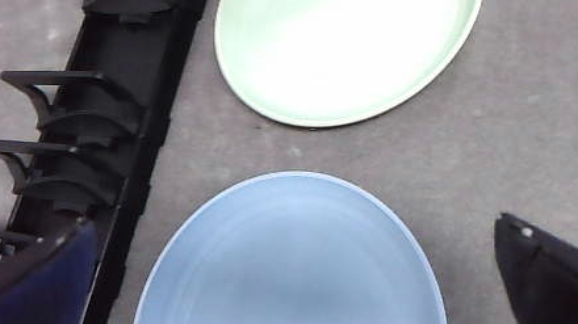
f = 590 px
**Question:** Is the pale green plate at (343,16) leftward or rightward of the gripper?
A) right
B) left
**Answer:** A) right

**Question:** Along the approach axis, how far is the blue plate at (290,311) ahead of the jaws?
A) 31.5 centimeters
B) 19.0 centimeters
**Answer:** B) 19.0 centimeters

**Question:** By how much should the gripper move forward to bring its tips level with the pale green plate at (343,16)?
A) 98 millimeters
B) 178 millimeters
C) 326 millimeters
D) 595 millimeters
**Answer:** C) 326 millimeters

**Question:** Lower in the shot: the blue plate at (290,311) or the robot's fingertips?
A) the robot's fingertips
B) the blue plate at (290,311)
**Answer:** B) the blue plate at (290,311)

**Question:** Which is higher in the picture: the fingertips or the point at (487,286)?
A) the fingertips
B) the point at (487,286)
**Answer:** A) the fingertips

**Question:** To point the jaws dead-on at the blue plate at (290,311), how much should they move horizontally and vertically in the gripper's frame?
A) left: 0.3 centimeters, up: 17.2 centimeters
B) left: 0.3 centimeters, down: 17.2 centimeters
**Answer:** B) left: 0.3 centimeters, down: 17.2 centimeters

